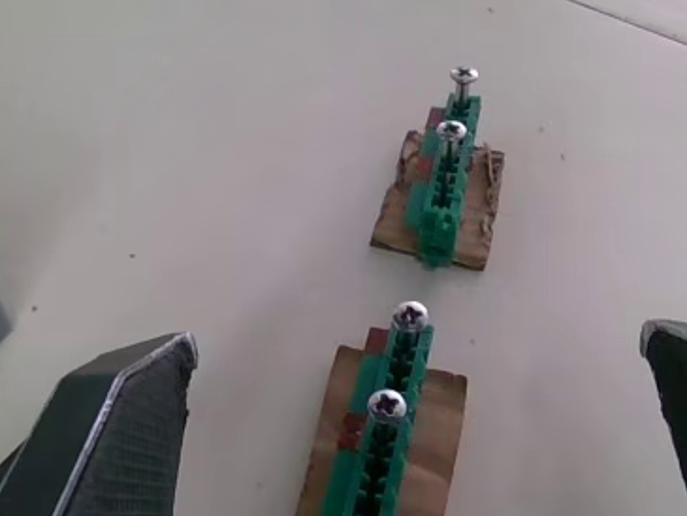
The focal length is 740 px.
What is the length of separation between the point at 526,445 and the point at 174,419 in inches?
2.68

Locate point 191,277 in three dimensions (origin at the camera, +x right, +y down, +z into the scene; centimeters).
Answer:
(-3.3, 0.5, 16.2)

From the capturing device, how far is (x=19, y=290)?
0.16m

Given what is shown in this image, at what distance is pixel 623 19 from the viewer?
0.741ft

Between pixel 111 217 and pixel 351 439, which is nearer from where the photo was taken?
pixel 351 439

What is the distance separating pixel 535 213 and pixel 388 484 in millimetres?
81

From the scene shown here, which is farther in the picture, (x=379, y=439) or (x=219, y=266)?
(x=219, y=266)

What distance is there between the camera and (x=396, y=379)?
0.442 ft

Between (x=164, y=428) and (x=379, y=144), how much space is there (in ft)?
0.37

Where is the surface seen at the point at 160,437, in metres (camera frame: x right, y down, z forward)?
(-0.022, 0.022, 0.089)

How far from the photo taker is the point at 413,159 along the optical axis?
18.3cm

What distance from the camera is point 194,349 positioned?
0.361 ft

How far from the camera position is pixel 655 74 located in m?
0.21

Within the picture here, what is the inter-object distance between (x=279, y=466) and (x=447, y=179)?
0.235ft

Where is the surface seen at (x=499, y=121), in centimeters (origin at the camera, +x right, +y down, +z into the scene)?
(4.1, -3.5, 19.4)

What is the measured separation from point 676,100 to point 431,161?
2.96 inches

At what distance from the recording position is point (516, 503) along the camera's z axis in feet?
0.41

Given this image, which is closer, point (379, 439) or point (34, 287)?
point (379, 439)

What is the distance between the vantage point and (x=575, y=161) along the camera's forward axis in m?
0.18

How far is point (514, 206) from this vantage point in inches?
6.89

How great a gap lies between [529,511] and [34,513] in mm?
90
